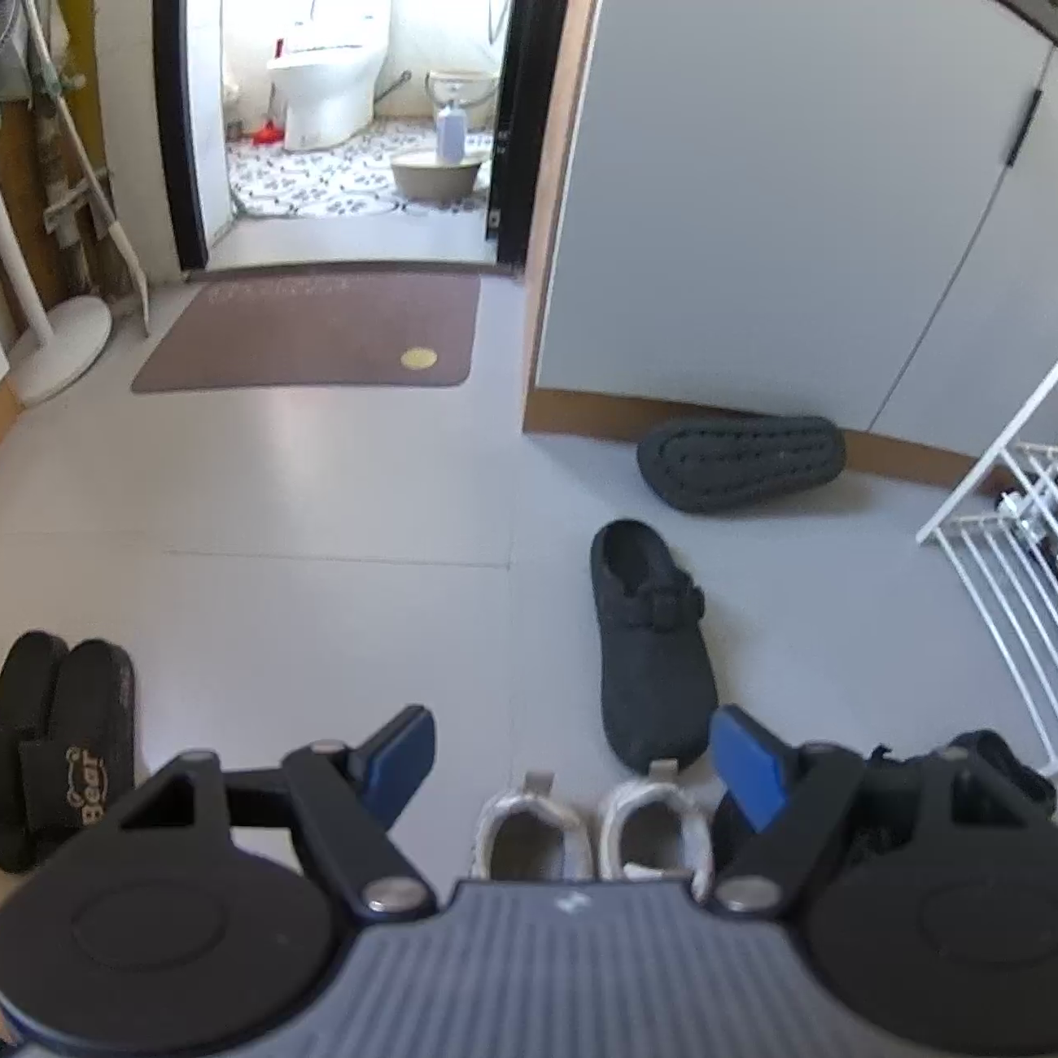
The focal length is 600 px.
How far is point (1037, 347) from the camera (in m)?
0.64
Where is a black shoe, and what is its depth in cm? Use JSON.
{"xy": [656, 688], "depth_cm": 54.4}
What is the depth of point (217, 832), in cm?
6.6
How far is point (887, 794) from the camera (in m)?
0.09
